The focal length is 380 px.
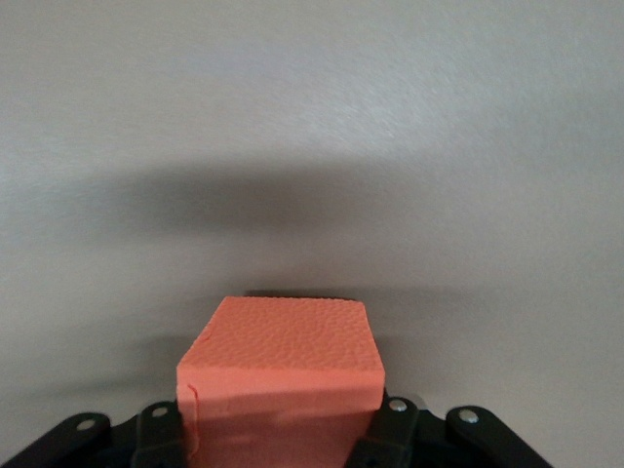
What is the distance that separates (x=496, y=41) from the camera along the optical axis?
0.139 meters

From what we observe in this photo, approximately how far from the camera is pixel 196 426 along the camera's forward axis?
107 mm

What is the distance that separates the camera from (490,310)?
16.1 cm

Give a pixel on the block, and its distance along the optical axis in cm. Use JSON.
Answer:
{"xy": [282, 379], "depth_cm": 10.3}

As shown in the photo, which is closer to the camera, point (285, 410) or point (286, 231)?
point (285, 410)

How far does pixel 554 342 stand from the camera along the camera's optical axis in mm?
163

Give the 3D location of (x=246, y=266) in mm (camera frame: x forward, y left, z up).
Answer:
(159, 29, -13)

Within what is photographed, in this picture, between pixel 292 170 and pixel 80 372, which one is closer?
pixel 292 170

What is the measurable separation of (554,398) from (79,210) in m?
0.223

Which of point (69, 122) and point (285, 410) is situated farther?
point (69, 122)

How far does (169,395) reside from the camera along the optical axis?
173 mm

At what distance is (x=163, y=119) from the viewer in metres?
0.147

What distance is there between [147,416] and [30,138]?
0.390 feet

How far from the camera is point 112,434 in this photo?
0.359 feet

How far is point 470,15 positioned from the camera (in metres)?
0.137

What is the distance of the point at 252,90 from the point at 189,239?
65mm

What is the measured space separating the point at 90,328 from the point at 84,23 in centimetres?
12.4

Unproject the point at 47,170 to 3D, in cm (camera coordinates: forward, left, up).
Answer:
(15.2, 10.9, 2.7)
